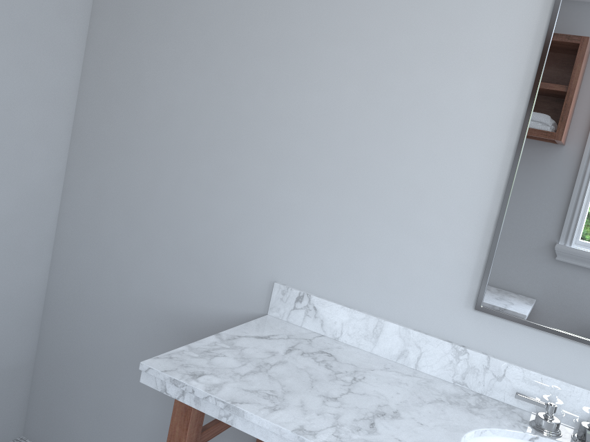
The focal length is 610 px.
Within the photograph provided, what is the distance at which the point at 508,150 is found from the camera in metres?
1.66

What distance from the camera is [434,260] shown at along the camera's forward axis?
1760 mm

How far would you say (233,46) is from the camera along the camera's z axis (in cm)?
202

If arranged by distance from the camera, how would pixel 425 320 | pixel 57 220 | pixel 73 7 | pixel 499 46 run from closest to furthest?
1. pixel 499 46
2. pixel 425 320
3. pixel 73 7
4. pixel 57 220

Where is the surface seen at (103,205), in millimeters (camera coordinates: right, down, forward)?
(-722, -59, 2303)

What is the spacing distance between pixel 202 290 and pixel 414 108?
3.09ft

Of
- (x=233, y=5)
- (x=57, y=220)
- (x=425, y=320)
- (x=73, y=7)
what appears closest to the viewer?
(x=425, y=320)

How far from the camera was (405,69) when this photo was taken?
177cm

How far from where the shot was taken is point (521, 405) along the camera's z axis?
5.43ft

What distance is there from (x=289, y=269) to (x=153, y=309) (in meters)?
0.58

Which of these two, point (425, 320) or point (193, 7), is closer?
point (425, 320)

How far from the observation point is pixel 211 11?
205 centimetres

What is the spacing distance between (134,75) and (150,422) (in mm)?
1267

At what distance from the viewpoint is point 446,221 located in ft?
5.71

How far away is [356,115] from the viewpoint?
6.05ft

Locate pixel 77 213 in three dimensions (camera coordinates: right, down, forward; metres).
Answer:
(-0.85, -0.03, 2.37)

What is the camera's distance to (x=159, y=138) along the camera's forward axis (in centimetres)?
218

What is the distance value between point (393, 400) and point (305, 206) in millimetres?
670

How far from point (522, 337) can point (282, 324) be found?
0.70m

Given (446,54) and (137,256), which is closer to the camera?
(446,54)

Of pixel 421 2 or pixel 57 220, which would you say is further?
pixel 57 220

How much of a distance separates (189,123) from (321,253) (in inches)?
25.9

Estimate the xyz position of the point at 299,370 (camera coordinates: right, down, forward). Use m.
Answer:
(0.01, 0.39, 1.59)
